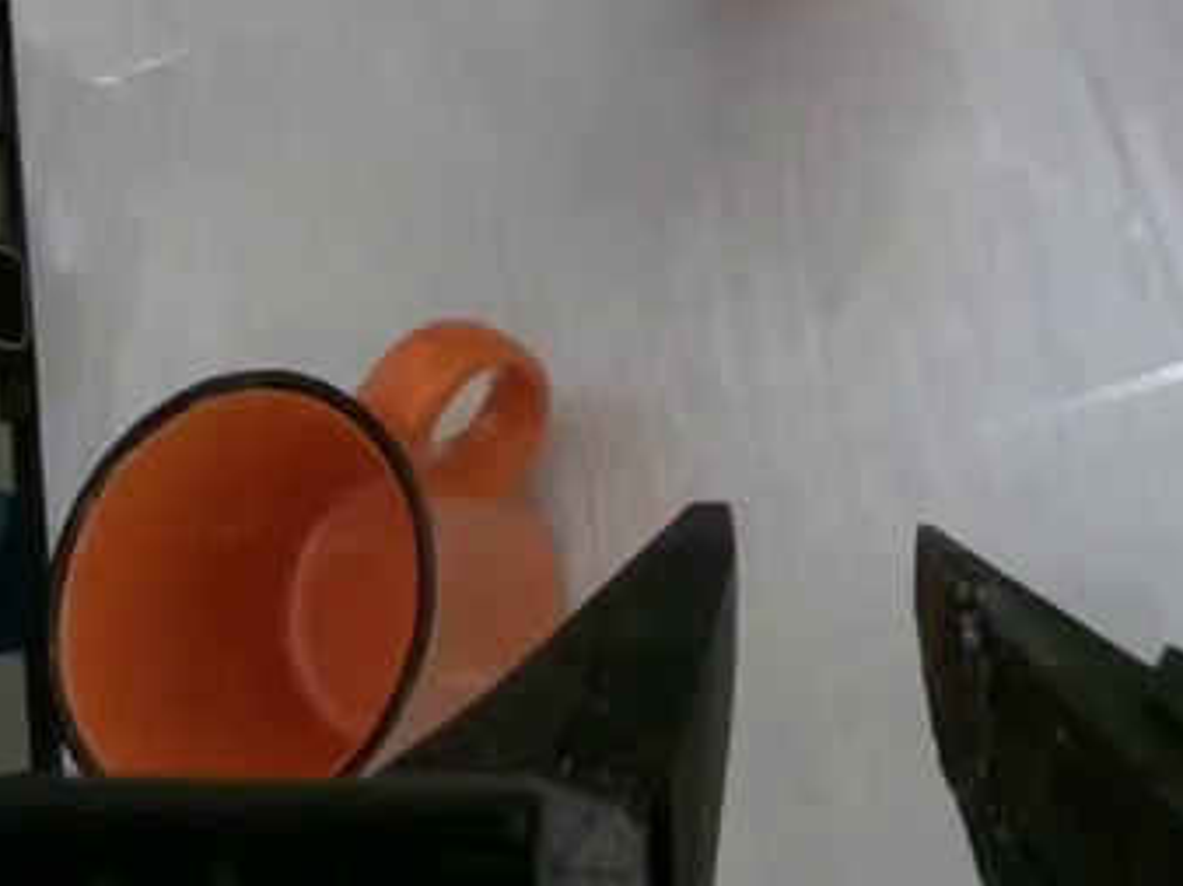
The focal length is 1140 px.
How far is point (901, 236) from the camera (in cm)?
34.4
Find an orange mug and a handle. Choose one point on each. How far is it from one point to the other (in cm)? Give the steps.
Orange mug: at (309, 569), depth: about 35.8 cm
Handle: at (449, 355), depth: about 29.5 cm
Offset in the image plane: about 8.9 cm
Depth offset = 35.8 - 29.5 = 6.3 cm
Distance = sqrt(offset in the image plane^2 + depth offset^2) = sqrt(8.9^2 + 6.3^2) = 10.9 cm
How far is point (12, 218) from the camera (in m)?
0.459
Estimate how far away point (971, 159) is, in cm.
34.3
